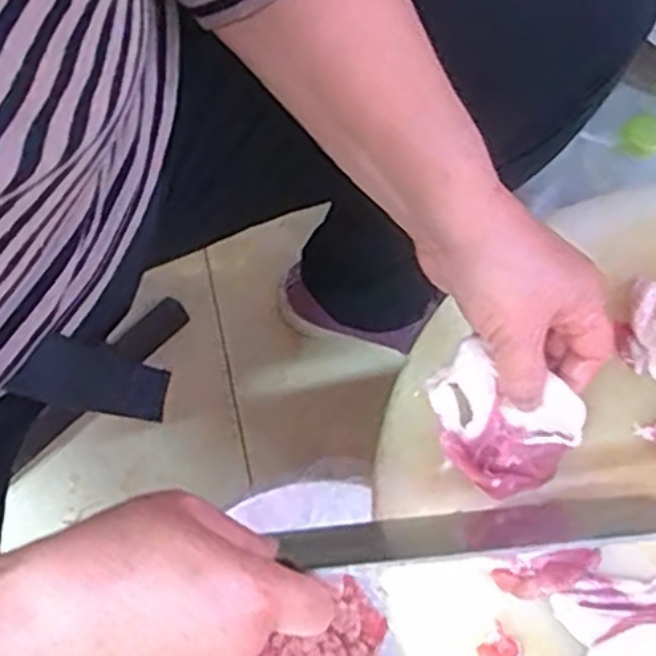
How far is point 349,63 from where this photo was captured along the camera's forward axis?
355 mm

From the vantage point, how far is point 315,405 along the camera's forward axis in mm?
754

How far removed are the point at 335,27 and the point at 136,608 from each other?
0.253 m

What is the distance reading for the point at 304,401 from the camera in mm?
757

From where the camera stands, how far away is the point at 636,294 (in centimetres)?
48.4

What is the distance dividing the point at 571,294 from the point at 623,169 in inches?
12.15

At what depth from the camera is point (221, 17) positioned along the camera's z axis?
364 millimetres

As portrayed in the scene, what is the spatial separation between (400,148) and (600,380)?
0.662 ft

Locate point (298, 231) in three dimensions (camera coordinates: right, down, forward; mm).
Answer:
(-32, -96, 800)

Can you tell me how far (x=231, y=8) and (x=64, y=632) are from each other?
0.269 meters

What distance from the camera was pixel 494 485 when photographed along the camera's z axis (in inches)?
16.93

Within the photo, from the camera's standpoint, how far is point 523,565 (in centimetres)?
42.4

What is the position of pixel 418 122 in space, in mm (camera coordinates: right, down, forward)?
(39, -90, 357)

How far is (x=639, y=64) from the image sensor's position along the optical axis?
1.888 feet

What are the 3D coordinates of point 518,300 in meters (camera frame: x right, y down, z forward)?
(0.086, -0.012, 0.370)

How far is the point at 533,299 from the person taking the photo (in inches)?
14.64
